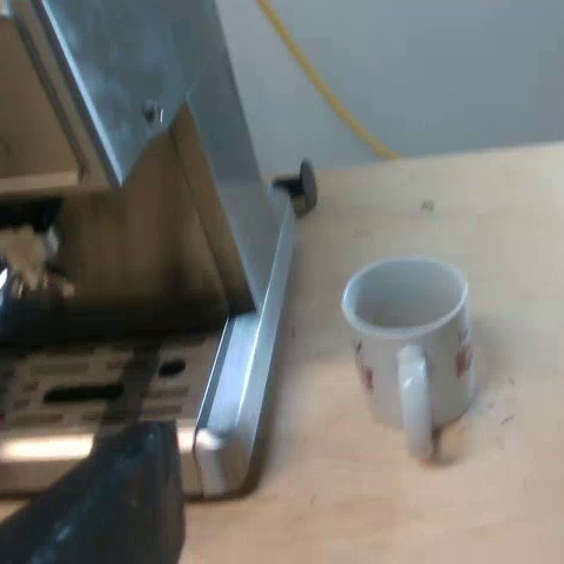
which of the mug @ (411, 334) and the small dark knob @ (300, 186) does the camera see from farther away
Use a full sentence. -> Between the mug @ (411, 334) and the small dark knob @ (300, 186), the one lying at greater depth is the small dark knob.
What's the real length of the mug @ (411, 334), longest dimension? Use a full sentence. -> The length of the mug @ (411, 334) is about 14 cm.
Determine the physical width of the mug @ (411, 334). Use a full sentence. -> From the image, the width of the mug @ (411, 334) is estimated at 8 cm.
